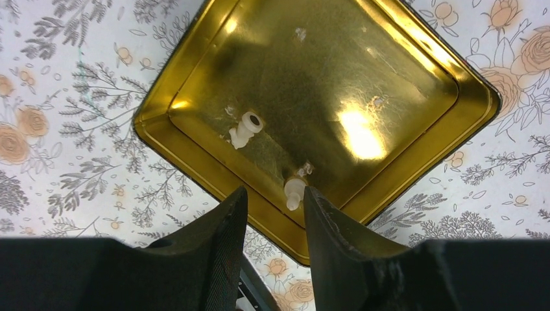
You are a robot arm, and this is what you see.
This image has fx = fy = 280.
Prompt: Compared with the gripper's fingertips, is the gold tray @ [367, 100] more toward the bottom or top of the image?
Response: The gold tray @ [367, 100] is nearer the top of the image than the gripper's fingertips.

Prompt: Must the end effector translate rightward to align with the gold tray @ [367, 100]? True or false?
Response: true

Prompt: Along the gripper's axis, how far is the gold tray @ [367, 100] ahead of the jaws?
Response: That'd be 3.5 in.

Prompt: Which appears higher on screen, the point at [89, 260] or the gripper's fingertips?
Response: The gripper's fingertips are higher in the picture.

